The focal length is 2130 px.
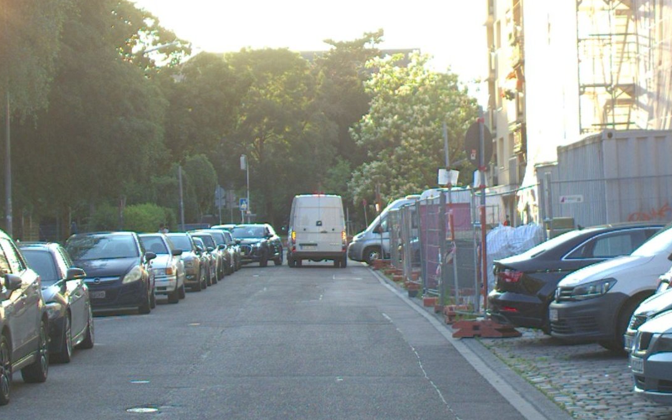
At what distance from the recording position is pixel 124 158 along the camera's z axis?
203ft

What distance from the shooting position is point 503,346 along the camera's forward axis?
2618 centimetres

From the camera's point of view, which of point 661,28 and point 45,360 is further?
point 661,28

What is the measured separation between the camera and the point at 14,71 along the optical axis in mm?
46180

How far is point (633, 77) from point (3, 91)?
14.4 m

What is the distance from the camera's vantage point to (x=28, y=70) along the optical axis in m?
45.6

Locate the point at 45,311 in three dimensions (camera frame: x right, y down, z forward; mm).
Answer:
(-2744, 948, 20083)

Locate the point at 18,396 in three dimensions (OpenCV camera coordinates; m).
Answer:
(-2.76, 1.61, 18.49)

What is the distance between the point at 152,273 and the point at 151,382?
15.3 meters

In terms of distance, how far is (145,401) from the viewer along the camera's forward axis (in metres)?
19.0

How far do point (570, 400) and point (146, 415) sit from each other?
12.1 ft

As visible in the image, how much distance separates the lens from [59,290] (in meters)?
21.7

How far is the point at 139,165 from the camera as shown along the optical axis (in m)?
65.0

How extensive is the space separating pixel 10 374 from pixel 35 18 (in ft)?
93.8

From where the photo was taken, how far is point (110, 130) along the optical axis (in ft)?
201

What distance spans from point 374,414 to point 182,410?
181 centimetres

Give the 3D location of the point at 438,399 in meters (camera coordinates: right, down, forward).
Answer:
(0.93, 1.70, 19.34)

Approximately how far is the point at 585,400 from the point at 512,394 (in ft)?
4.76

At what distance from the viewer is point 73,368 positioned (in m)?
23.7
